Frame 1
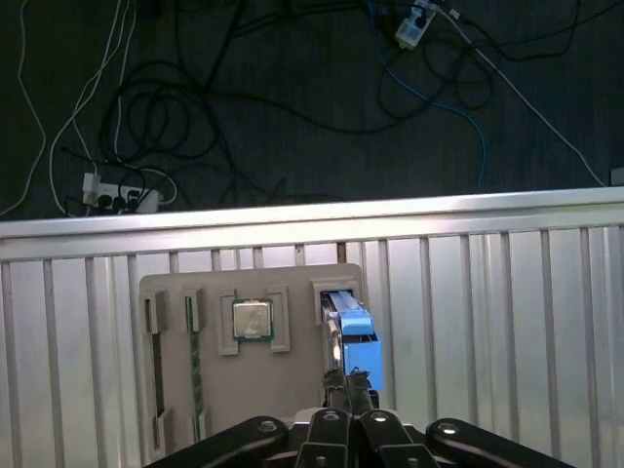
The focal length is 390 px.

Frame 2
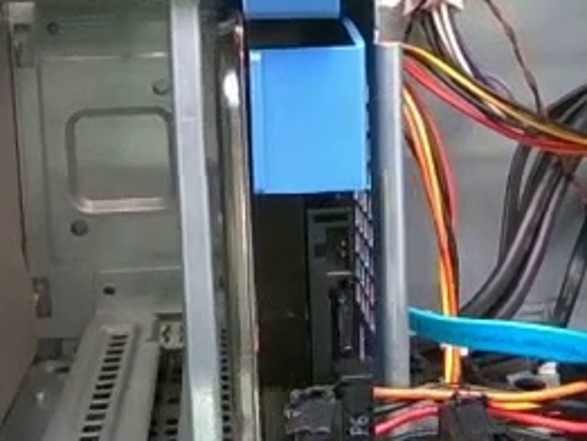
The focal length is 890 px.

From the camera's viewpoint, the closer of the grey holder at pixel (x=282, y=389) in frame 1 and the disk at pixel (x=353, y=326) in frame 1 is the disk.
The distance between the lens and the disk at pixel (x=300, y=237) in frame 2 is 7 in.
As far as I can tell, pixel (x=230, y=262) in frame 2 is 7 in from the camera.
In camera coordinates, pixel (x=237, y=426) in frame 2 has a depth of 7 in.
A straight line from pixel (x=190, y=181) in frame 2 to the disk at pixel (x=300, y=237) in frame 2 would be 1 in long.
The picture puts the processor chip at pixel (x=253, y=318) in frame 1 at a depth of 14 in.
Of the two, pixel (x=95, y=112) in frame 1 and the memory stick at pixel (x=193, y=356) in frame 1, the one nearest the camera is the memory stick at pixel (x=193, y=356) in frame 1.
